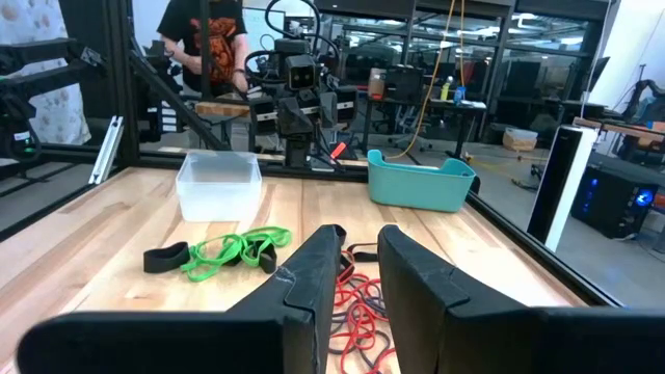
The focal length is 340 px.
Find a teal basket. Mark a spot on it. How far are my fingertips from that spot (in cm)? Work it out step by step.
Where the fingertips would meet: at (363, 242), depth ≈ 10.9 cm
Teal basket: at (409, 186), depth ≈ 62.5 cm
Forward = object depth − fingertip depth = 62.5 − 10.9 = 51.6 cm
Right of the fingertips ≈ 13.6 cm
Down from the fingertips ≈ -1.6 cm
Straight-line distance = √(forward² + right² + down²) = √(51.6² + 13.6² + (-1.6)²) = 53.4 cm
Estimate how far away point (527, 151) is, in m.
5.20
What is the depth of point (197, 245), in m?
0.43
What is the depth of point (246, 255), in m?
0.42
